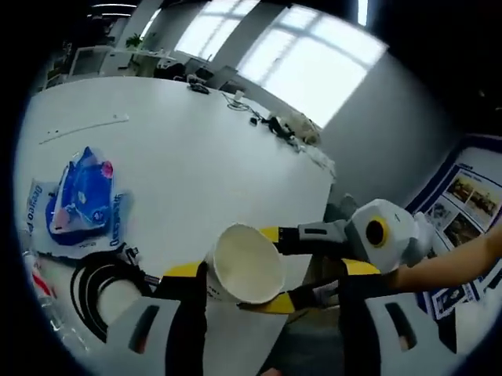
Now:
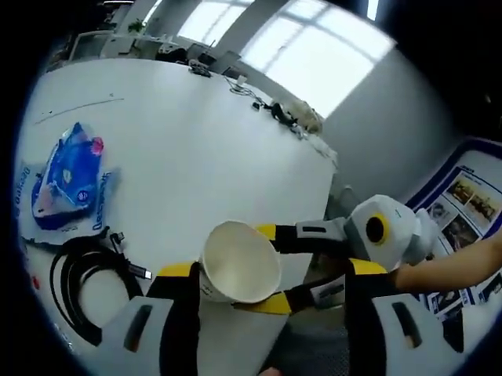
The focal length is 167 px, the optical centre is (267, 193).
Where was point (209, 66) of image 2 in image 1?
[206, 80]
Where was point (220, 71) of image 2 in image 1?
[218, 86]
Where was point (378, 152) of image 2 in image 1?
[376, 158]
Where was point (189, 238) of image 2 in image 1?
[197, 250]
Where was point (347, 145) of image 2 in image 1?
[345, 153]
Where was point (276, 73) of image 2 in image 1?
[273, 85]
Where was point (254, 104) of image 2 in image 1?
[252, 119]
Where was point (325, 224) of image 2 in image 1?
moved
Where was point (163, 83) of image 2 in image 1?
[164, 102]
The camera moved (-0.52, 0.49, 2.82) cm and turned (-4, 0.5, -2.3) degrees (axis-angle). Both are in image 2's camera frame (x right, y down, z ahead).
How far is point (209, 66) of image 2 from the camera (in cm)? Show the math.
In image 1: (206, 80)
Lens distortion: too large to triangulate
Estimated depth ≈ 159.9 cm
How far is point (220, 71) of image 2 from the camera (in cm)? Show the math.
In image 1: (218, 86)
Lens distortion: too large to triangulate
Estimated depth ≈ 149.6 cm
